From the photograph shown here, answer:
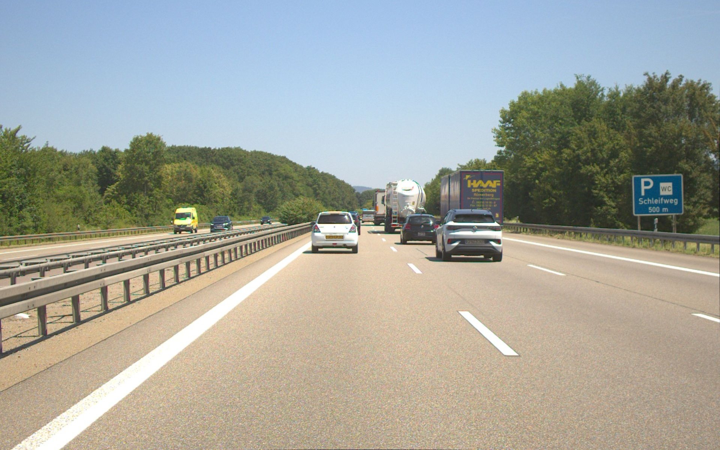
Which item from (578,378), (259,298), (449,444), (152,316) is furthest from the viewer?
(259,298)

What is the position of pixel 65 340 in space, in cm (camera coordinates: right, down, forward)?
(-348, 142, 1528)

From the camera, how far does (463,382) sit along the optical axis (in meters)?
11.4

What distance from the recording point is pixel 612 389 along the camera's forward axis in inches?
438

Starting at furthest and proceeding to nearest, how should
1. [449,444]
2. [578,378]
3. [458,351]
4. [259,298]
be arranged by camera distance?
[259,298] > [458,351] > [578,378] > [449,444]

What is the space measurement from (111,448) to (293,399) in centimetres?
231

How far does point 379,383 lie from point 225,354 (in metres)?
2.68

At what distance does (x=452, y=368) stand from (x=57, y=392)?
392cm

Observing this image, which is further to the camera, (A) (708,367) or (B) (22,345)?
(B) (22,345)

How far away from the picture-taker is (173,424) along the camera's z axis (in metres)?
9.13

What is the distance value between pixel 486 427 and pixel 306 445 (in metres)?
1.47

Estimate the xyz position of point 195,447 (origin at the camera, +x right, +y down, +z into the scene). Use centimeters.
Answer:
(-106, 147, 836)

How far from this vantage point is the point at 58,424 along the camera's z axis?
909cm

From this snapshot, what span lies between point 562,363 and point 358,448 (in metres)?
5.16

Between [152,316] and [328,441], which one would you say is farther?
[152,316]

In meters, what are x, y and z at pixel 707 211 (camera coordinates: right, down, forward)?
(19.58, -0.49, 72.02)

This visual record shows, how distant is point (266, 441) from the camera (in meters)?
8.52

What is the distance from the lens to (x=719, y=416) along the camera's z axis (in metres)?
9.76

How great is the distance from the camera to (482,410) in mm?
9852

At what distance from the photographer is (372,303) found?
21.1 m

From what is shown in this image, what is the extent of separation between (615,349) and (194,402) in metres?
5.97

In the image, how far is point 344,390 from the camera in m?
11.0

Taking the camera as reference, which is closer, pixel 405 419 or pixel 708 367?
pixel 405 419
